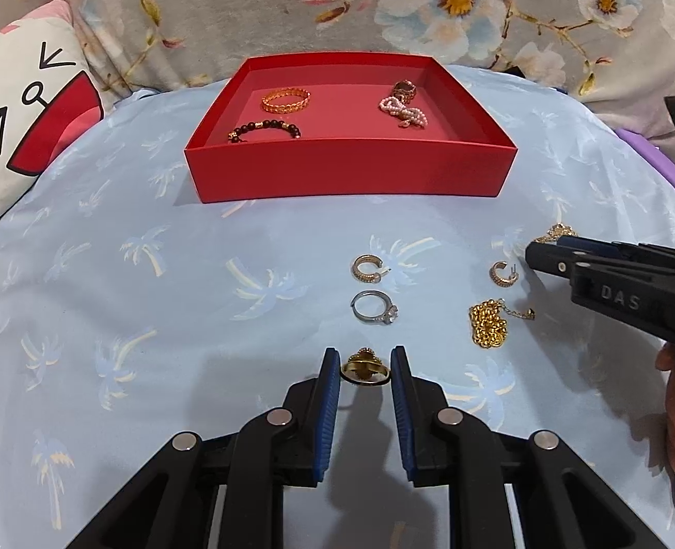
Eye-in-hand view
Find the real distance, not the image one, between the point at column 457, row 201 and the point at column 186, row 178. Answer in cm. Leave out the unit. 22.7
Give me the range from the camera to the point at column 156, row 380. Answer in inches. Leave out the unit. 5.3
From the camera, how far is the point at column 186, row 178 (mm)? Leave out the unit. 247
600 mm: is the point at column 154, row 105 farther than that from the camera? No
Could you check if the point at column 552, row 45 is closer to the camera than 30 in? Yes
